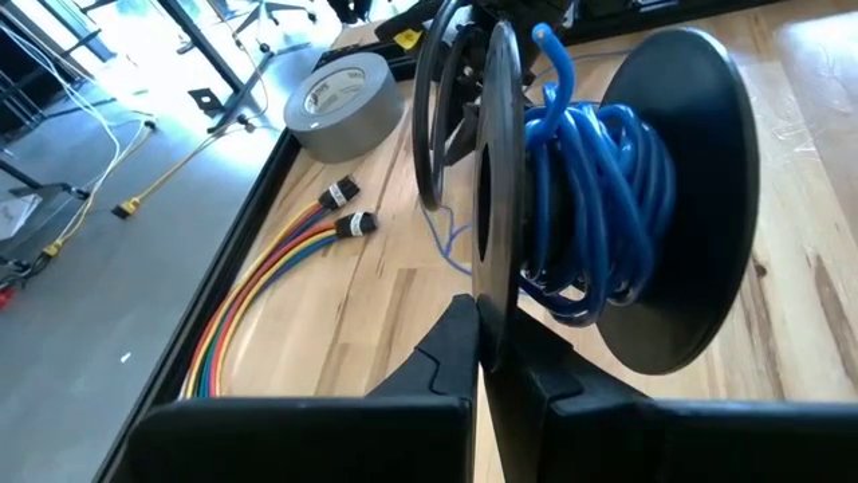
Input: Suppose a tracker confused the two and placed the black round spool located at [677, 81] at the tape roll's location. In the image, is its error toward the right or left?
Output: left
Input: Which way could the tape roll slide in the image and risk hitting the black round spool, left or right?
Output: right
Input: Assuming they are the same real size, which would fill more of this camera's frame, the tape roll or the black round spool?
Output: the black round spool
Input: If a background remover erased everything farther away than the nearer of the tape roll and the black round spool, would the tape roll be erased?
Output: yes
